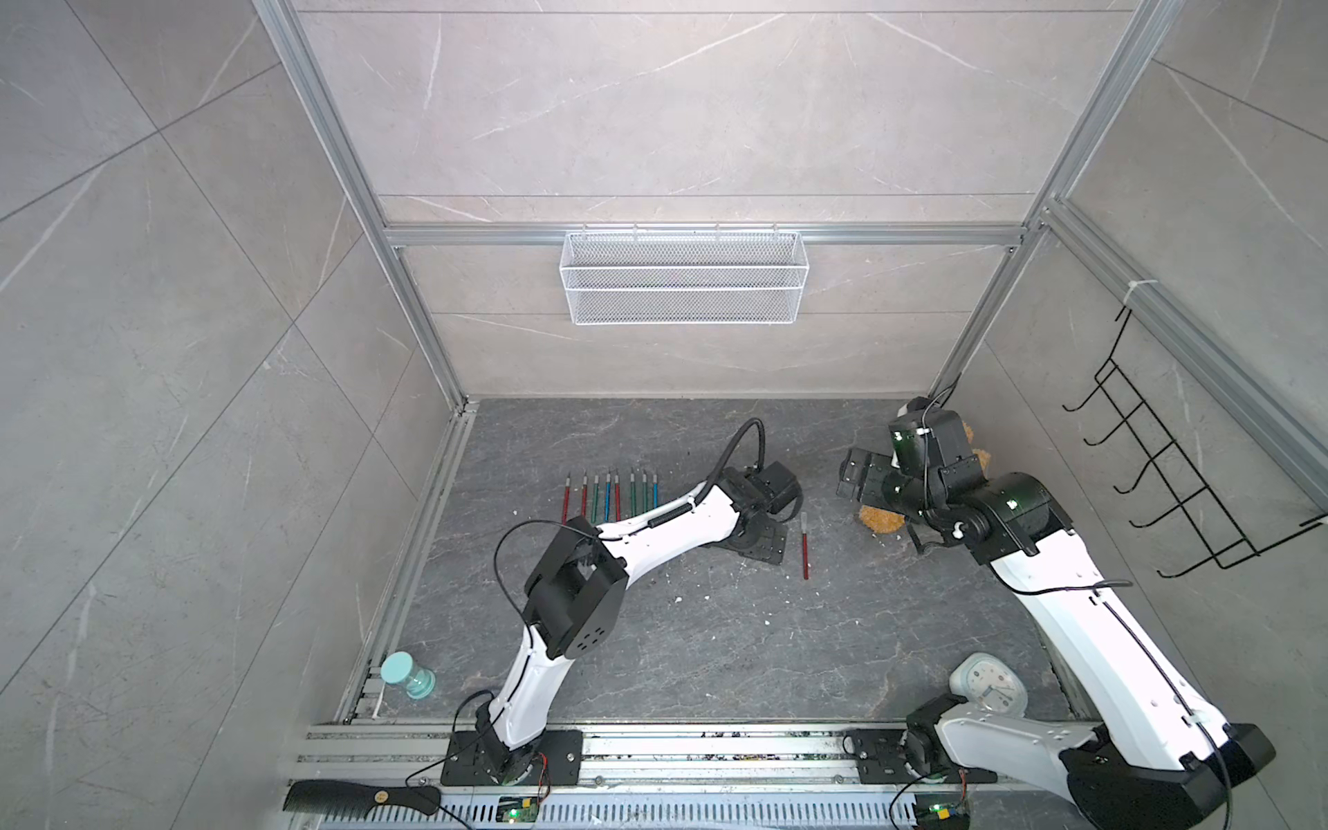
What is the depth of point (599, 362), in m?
1.19
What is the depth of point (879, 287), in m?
1.04
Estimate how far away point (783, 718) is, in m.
0.79
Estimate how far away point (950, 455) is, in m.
0.50
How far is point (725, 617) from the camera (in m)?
0.89
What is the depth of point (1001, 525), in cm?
44.1
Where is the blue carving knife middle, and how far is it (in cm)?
(609, 491), 105.9 cm
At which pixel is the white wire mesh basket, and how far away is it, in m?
(605, 283), 0.902 m
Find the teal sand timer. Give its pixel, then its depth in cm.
(400, 667), 74.8 cm
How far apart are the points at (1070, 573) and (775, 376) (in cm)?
83.5
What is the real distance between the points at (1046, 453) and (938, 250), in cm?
43.3
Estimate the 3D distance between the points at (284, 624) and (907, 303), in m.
1.25
